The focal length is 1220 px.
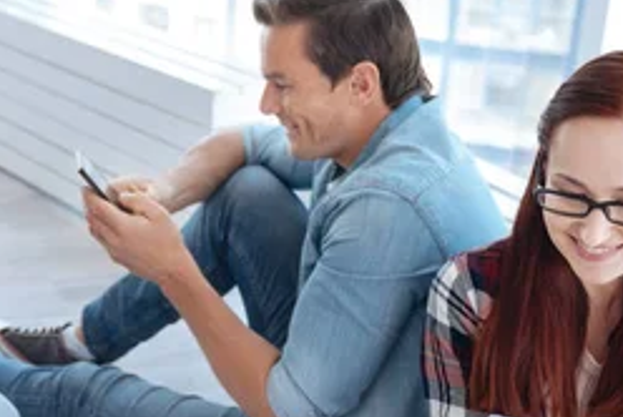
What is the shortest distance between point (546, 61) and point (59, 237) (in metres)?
1.19

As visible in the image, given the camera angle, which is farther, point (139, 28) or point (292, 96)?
point (139, 28)

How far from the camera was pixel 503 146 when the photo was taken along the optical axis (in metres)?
2.56

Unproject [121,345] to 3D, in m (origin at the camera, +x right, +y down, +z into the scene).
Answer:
(-0.33, 0.24, 2.09)

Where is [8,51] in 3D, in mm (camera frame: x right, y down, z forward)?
(-773, -402, 3077)

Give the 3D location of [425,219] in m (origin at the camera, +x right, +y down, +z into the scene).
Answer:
(0.14, 0.01, 1.48)

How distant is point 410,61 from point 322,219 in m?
0.26

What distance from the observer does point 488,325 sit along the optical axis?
52.6 inches

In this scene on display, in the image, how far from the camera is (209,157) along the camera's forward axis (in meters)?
2.05

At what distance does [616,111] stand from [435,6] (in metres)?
1.41

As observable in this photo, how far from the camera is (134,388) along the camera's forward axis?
74.5 inches

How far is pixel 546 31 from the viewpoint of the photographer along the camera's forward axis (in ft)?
7.67

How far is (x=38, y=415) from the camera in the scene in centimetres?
195

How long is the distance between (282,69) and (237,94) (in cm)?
92

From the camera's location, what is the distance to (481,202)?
1571 mm

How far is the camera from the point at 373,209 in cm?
146

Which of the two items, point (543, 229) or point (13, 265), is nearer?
point (543, 229)

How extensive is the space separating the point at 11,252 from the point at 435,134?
56.7 inches

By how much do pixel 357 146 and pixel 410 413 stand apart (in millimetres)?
371

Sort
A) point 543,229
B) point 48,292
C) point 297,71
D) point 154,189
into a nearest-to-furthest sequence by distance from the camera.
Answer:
point 543,229, point 297,71, point 154,189, point 48,292

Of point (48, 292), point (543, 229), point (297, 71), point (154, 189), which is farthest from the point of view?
point (48, 292)

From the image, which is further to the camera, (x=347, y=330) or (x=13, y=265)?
(x=13, y=265)

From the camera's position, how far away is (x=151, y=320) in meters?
2.06
